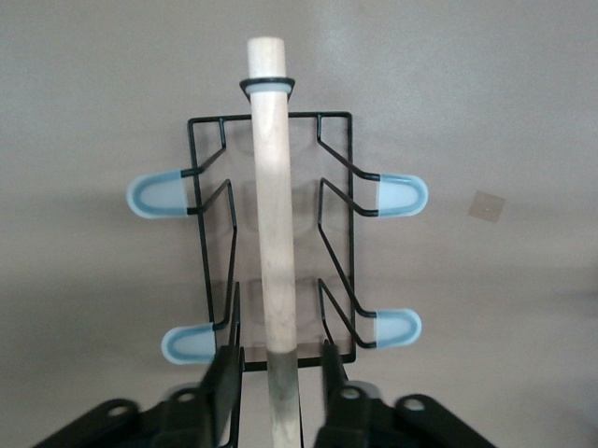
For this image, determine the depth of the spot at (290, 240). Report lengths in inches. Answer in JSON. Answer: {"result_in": 6.2}
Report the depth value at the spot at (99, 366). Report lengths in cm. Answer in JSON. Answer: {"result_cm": 33.7}
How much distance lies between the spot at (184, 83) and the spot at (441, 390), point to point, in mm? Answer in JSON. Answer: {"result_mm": 380}
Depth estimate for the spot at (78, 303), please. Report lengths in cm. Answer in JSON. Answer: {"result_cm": 32.3}
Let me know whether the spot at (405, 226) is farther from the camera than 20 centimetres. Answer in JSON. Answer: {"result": true}
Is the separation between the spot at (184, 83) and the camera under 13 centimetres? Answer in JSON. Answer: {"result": false}
